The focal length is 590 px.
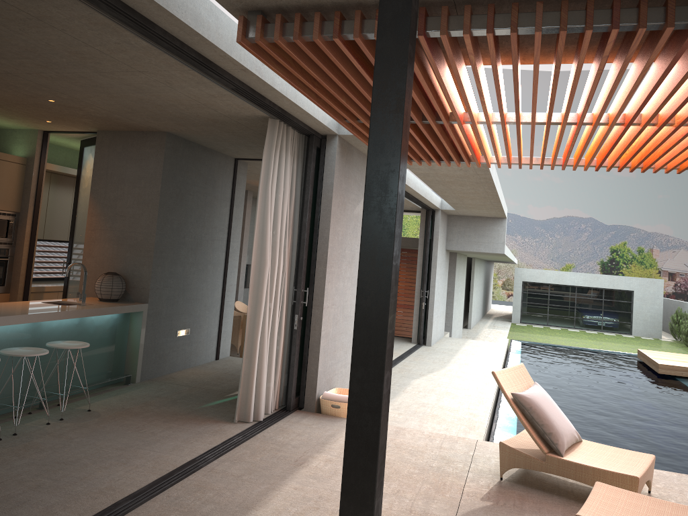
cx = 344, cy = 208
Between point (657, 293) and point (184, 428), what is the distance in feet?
92.2

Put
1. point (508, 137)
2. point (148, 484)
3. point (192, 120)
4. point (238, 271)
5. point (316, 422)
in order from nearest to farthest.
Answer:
point (148, 484)
point (508, 137)
point (316, 422)
point (192, 120)
point (238, 271)

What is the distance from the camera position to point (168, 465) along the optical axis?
437 centimetres

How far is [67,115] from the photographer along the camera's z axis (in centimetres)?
665

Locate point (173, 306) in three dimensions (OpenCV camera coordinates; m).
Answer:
(-2.14, 1.23, 7.44)

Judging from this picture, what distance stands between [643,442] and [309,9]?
6833 mm

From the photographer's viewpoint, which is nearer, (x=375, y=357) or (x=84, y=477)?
(x=375, y=357)

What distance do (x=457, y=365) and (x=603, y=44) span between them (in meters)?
9.59

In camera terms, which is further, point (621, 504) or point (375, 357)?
point (621, 504)

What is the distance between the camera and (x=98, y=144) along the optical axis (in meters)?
7.39

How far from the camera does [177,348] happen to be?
7.58 meters

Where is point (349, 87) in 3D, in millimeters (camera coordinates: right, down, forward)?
(34, -826, 4049)

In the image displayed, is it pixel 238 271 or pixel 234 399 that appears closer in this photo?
pixel 234 399

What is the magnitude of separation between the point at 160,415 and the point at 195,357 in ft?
7.90

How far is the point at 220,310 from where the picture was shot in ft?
28.2

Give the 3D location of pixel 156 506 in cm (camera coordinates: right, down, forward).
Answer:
(-118, 188, 374)

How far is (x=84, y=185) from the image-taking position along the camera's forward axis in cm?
796

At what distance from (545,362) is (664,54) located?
11.1 m

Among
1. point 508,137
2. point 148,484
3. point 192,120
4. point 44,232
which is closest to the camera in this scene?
point 148,484

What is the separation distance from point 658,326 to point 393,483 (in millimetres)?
27823

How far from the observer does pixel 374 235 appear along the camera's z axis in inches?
82.8

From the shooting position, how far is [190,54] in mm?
4040

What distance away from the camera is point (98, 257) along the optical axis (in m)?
7.21
